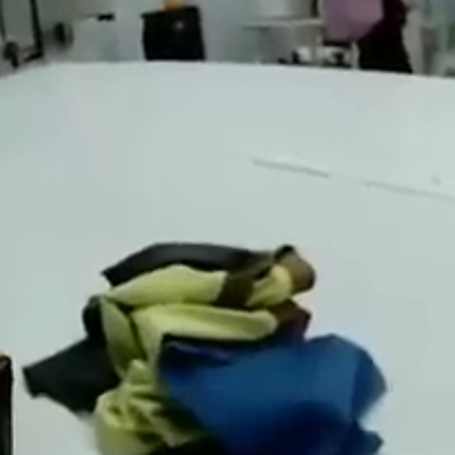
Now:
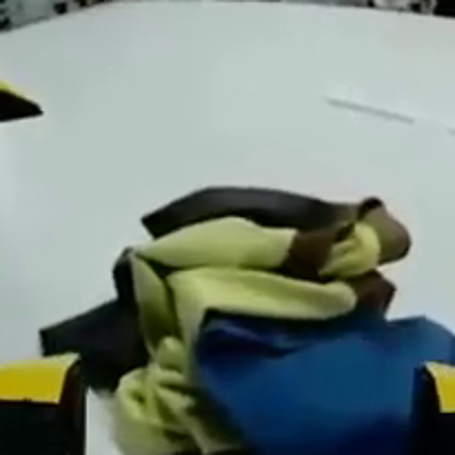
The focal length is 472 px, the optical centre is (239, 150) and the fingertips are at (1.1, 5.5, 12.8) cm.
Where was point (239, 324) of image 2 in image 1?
[189, 344]
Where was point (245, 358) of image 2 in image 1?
[197, 368]
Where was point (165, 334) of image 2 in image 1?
[132, 357]
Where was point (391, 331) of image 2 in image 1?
[308, 346]
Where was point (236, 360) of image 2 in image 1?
[190, 370]
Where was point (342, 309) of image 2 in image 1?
[267, 330]
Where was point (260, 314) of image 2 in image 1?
[204, 336]
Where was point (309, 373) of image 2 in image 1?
[248, 378]
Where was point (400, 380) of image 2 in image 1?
[320, 379]
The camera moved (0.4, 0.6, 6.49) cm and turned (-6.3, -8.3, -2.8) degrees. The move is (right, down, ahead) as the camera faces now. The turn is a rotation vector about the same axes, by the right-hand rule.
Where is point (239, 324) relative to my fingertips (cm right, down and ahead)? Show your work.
In image 1: (189, 344)
Lens distortion: too large to triangulate
Depth: about 17.9 cm
Right of the camera: about 0.0 cm
Down from the camera: about 6.9 cm
From the fingertips = (right, down, depth) - fingertips = (0.0, 6.9, 17.9) - (1.1, 5.5, 12.8) = (-1.1, 1.4, 5.1) cm
If I closed now, would that point be between the fingertips? no
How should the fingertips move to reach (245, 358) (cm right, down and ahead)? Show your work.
In image 1: (197, 368)
Lens distortion: too large to triangulate
Depth: about 16.9 cm
Right of the camera: about 0.2 cm
Down from the camera: about 8.0 cm
From the fingertips = (right, down, depth) - fingertips = (0.2, 8.0, 16.9) - (1.1, 5.5, 12.8) = (-0.9, 2.5, 4.1) cm
If I closed now, would that point be between the fingertips? no
